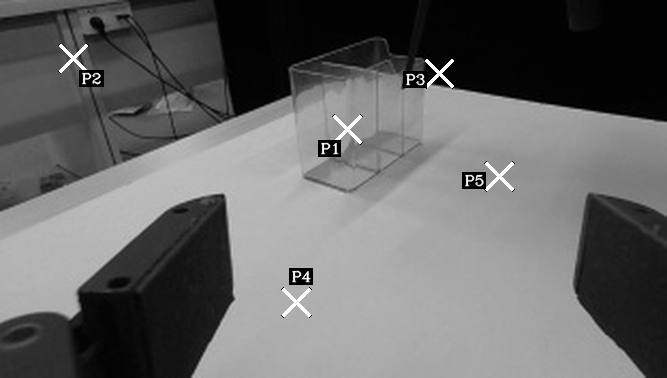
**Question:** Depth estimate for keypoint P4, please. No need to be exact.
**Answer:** 11 inches

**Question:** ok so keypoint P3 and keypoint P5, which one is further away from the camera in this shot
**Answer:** Keypoint P3

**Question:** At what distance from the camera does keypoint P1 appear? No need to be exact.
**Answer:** 15 inches

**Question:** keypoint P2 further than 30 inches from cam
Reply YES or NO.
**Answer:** YES

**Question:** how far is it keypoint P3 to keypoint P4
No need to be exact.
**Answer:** 35 inches

